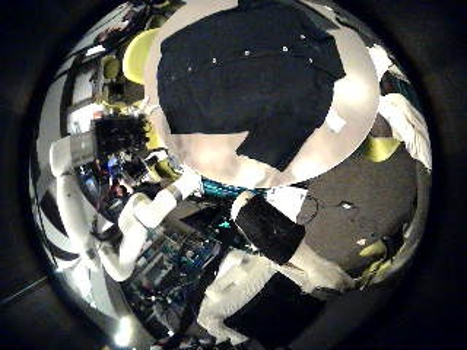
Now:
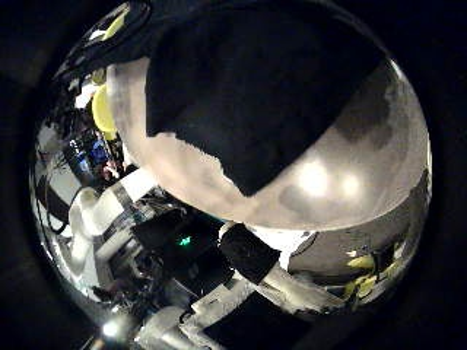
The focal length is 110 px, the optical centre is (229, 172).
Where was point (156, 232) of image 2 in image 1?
[201, 220]
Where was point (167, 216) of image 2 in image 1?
[204, 211]
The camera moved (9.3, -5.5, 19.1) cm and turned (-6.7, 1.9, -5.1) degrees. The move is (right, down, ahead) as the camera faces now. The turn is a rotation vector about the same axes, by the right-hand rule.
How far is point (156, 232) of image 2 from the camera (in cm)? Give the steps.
Match in image 1: (201, 220)
Lens distortion: too large to triangulate
Depth ≈ 31.3 cm
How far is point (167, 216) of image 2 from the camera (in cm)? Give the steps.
Match in image 1: (204, 211)
Lens distortion: too large to triangulate
Depth ≈ 41.2 cm
